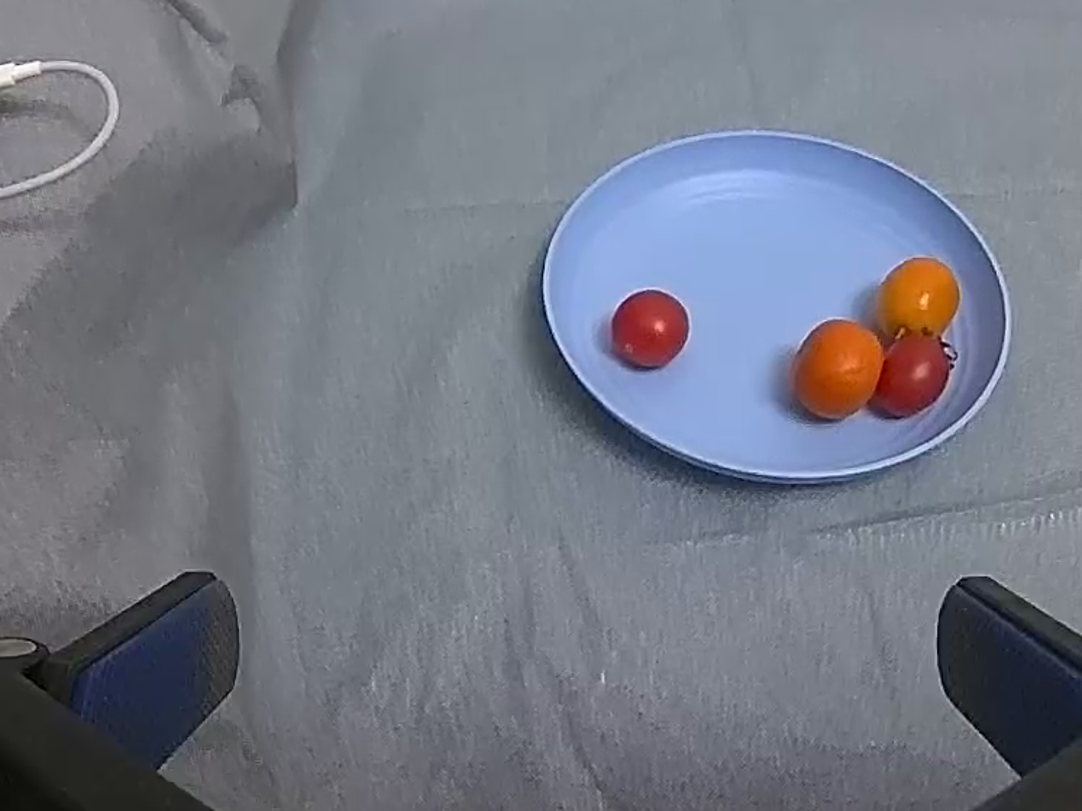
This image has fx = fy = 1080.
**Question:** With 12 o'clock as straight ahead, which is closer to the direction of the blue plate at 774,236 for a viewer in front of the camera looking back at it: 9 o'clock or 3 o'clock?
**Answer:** 9 o'clock.

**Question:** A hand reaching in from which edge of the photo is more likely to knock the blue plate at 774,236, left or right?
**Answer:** Right.

